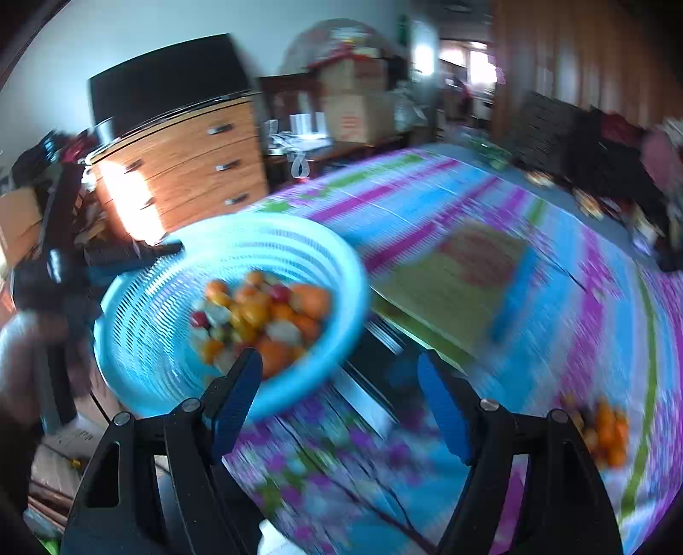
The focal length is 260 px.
**What is the range offset of the spot at (x=135, y=330) behind the spot at (x=466, y=331)?**
About 6.1 cm

**what depth is the spot at (x=205, y=247) at**
About 39.5 cm

**At what distance from the camera does the spot at (x=217, y=181) appear?**
About 103.8 cm

**Hey, which is nearer the camera, the spot at (x=447, y=413) or the spot at (x=117, y=257)?**
The spot at (x=447, y=413)

**Along the viewing direction, how far away is the spot at (x=222, y=305)?**
About 35.8 cm

